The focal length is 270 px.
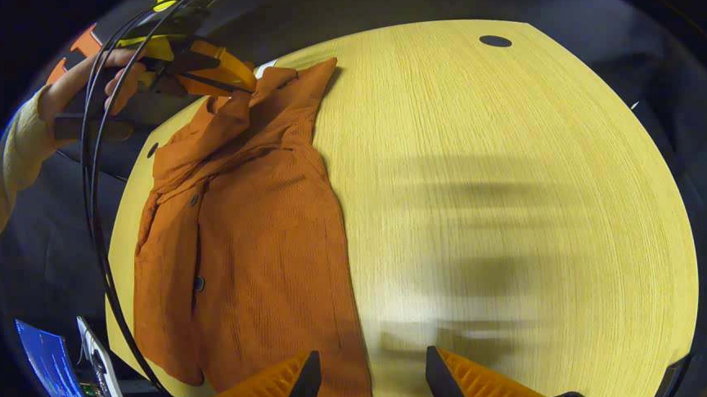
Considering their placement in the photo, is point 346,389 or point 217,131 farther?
point 217,131

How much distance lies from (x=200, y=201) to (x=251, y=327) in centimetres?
20.5

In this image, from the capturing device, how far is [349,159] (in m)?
0.291

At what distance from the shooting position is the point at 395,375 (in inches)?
6.66

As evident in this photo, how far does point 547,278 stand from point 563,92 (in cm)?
27.2

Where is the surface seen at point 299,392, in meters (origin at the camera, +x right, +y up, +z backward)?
(-0.026, -0.095, -0.084)

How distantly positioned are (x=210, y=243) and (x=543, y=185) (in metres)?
0.374

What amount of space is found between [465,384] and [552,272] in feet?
0.470

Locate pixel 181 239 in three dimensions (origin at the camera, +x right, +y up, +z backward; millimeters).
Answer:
(-246, -53, -312)

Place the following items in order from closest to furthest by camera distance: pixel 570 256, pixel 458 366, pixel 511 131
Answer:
pixel 458 366, pixel 570 256, pixel 511 131

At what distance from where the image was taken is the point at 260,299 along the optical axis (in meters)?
0.241

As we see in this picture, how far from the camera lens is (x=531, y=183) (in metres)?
0.203

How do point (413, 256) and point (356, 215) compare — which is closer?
point (413, 256)

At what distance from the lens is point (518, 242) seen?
18.5 cm

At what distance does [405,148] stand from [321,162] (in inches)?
3.56

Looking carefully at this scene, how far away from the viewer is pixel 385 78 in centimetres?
34.5

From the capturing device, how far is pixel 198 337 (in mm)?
245

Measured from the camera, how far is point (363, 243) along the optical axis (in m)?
0.237

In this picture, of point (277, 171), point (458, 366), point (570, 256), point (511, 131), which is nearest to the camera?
point (458, 366)

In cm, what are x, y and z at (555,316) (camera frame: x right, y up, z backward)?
(16.1, -9.9, -14.3)

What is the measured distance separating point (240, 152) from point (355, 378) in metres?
0.331

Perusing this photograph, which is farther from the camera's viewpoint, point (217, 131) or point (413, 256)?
point (217, 131)

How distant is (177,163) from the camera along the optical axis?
1.255 ft
